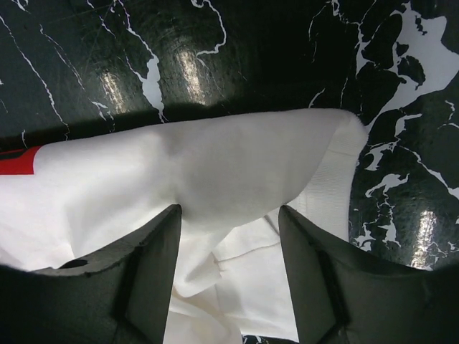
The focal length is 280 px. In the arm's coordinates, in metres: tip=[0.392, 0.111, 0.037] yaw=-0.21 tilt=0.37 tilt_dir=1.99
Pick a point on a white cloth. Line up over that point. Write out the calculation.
White cloth: pixel (232, 168)
Spot straight below the gripper: (229, 211)
Gap right in the picture ≈ 0.001 m
Gap up in the picture ≈ 0.024 m
Picture right, in the arm's axes = (cos(yaw), sin(yaw)) = (cos(-0.21), sin(-0.21)) = (0.978, -0.208)
Picture up, in the arm's axes = (-sin(yaw), cos(yaw)) = (0.208, 0.978)
Move = gap right × picture right + gap up × picture up = 0.001 × (0.978, -0.208) + 0.024 × (0.208, 0.978) = (0.006, 0.023) m
Target = tip + move = (0.392, 0.111) + (0.006, 0.023) = (0.398, 0.134) m
Length of the move = √(0.006² + 0.023²) = 0.024 m
Already lined up (within 0.02 m)? 0.024 ≥ 0.02, so no
